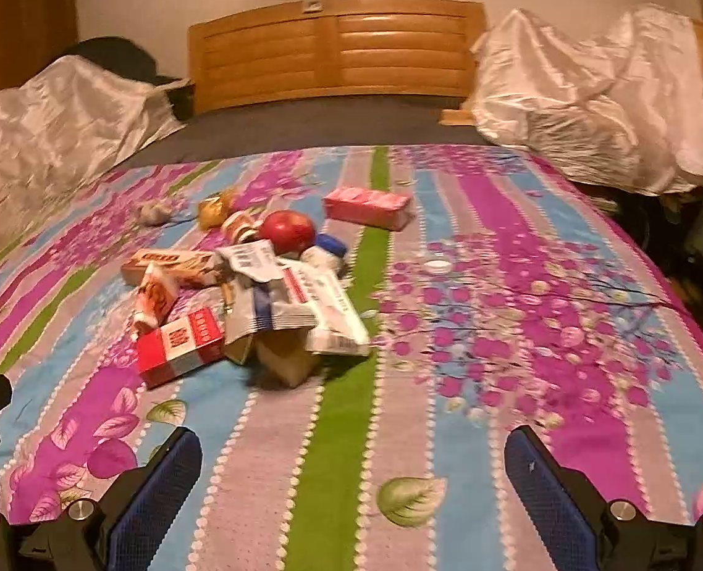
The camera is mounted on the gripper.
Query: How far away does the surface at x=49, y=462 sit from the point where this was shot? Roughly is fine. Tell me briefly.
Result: 23 cm.
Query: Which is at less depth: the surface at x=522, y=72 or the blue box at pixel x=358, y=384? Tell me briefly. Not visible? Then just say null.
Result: null
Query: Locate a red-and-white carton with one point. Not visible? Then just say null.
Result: x=181, y=342
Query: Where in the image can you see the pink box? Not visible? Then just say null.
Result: x=366, y=208
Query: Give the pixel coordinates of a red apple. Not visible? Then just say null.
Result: x=288, y=229
